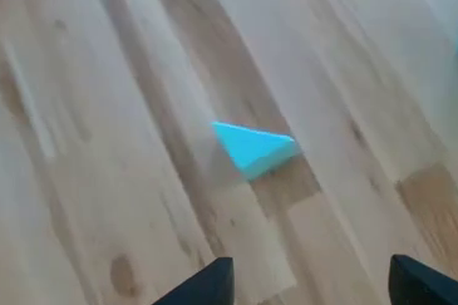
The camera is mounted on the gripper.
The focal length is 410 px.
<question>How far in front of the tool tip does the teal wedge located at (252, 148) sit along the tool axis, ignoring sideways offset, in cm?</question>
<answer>around 16.2 centimetres</answer>
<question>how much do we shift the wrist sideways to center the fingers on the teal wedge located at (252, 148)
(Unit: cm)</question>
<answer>left by 2.7 centimetres</answer>
